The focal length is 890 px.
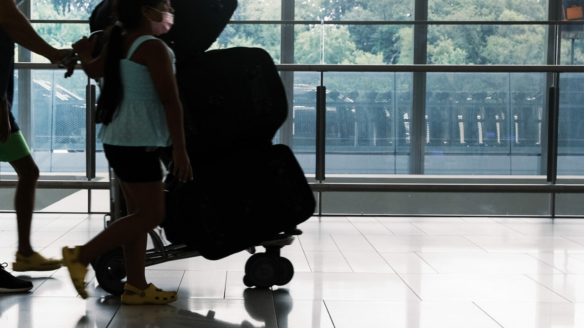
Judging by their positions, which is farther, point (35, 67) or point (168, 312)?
point (35, 67)

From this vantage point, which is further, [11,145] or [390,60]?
[390,60]

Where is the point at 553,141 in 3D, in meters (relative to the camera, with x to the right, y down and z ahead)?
(1.82, -0.16, 6.52)

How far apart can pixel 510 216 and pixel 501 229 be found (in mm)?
662

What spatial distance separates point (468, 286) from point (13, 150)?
1.99 metres

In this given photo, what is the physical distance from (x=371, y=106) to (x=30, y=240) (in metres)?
3.13

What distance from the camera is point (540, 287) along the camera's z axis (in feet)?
12.5

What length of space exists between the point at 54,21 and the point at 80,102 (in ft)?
4.44

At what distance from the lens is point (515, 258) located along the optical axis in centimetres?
458

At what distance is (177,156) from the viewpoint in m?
2.96

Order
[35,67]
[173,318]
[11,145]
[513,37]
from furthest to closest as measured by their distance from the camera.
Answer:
[513,37] → [35,67] → [11,145] → [173,318]

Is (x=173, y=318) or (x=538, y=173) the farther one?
(x=538, y=173)

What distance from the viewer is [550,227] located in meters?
5.91

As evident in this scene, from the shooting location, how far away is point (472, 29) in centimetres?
808

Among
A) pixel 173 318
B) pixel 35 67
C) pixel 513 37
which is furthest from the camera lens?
pixel 513 37

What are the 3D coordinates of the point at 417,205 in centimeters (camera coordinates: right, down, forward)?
(87, 29, 634)

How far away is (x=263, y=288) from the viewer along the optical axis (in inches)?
144

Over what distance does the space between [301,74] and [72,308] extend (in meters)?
3.53

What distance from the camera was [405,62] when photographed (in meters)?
8.26

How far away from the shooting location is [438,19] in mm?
8881

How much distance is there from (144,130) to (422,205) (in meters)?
3.64

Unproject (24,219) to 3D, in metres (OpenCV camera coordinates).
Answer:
(-1.16, 0.24, 3.75)

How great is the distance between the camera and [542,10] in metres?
9.43
